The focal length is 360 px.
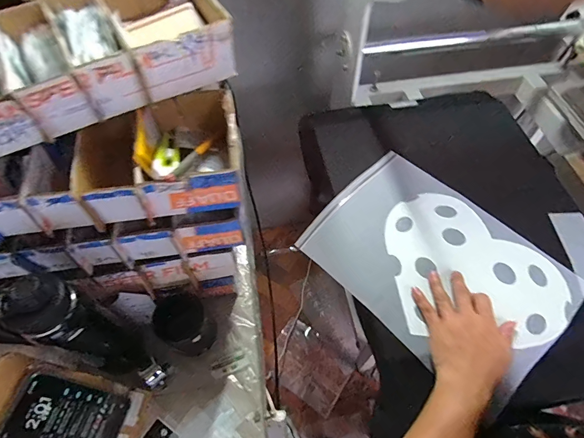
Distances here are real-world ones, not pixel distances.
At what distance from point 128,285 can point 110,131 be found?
24.2cm

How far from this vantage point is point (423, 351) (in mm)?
499

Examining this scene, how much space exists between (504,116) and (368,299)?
0.512 meters

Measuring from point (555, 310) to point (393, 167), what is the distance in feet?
1.123

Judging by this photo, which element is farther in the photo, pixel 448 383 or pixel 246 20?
pixel 246 20

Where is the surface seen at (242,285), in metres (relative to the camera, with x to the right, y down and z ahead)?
(-0.097, 0.131, 0.706)

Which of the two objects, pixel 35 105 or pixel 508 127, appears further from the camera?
pixel 508 127

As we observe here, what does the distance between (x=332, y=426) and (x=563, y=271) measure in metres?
1.015

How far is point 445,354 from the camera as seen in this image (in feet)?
1.536

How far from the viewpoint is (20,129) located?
0.426 m

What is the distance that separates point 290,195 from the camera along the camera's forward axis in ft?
5.468

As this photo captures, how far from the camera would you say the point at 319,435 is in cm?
125.5

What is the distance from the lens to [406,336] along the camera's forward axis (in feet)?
1.675

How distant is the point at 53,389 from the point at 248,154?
1.199 m

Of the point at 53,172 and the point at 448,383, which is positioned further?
the point at 53,172

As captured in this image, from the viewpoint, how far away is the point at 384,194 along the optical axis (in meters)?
0.639

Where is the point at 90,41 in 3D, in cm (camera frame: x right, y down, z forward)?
(-24.4, -21.4, 44.7)

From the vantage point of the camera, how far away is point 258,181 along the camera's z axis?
162.8 cm

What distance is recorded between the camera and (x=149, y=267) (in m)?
0.562

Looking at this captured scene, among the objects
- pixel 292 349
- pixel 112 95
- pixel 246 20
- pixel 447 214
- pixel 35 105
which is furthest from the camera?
pixel 292 349

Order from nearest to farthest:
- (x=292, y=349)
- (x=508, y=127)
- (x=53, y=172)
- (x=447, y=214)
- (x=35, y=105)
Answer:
(x=35, y=105), (x=53, y=172), (x=447, y=214), (x=508, y=127), (x=292, y=349)

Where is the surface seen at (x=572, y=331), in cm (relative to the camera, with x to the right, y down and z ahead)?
(41.7, 16.8, 52.2)

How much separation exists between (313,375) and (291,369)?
0.281ft
